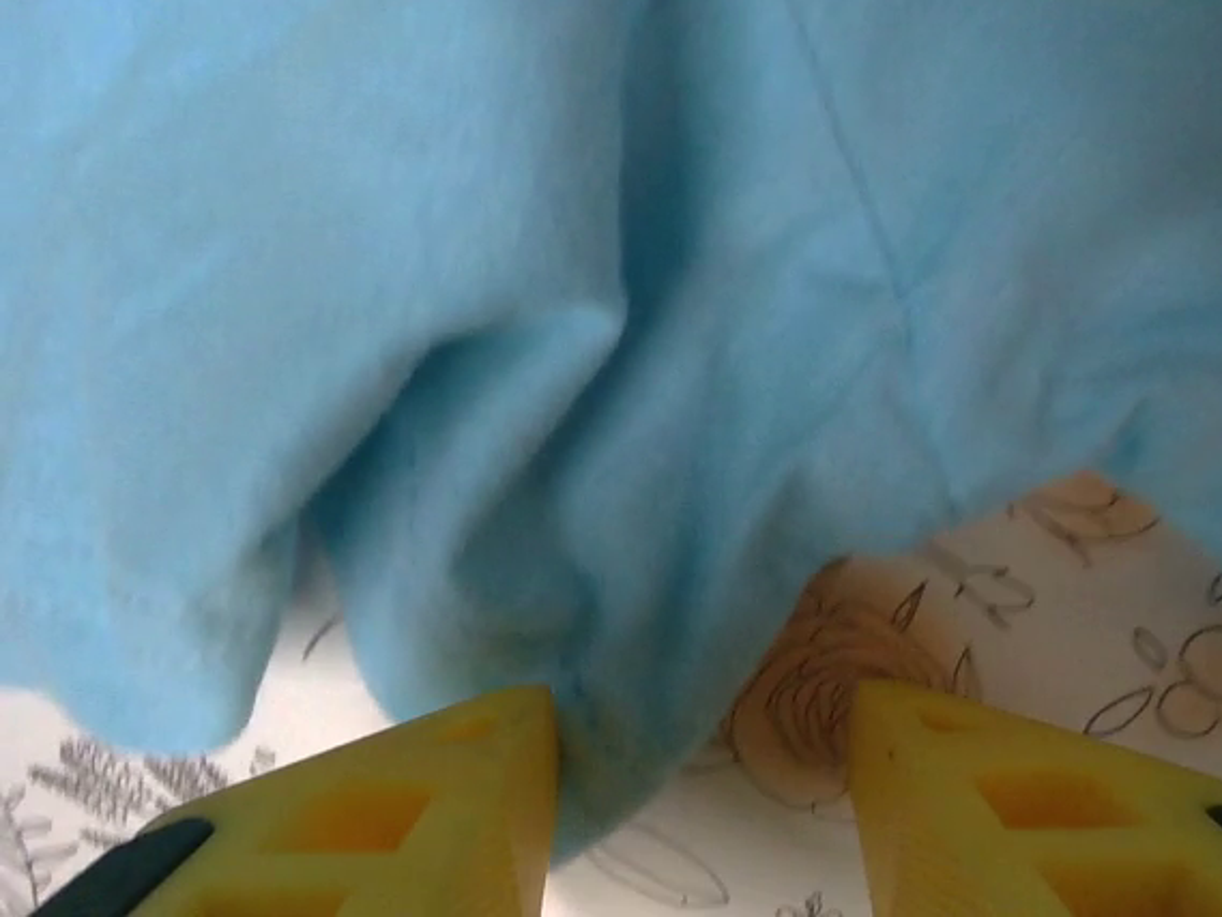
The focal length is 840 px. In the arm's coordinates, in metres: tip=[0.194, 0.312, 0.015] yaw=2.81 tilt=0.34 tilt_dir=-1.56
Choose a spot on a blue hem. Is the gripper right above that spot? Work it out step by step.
Blue hem: at (623, 595)
Where the gripper would land: (706, 709)
Gap right in the picture: about -0.009 m
Gap up in the picture: about 0.013 m
Picture right, in the arm's axes = (cos(yaw), sin(yaw)) = (cos(2.81), sin(2.81)) = (-0.946, 0.326)
Picture up, in the arm's axes = (-sin(yaw), cos(yaw)) = (-0.326, -0.946)
Move = gap right * picture right + gap up * picture up = -0.009 * (-0.946, 0.326) + 0.013 * (-0.326, -0.946) = (0.004, -0.015) m
Goal = tip + move = (0.194, 0.312) + (0.004, -0.015) = (0.198, 0.297) m
Distance to move = sqrt(0.004^2 + (-0.015)^2) = 0.016 m
Lined up (within 0.02 m)? 0.016 < 0.02, so yes
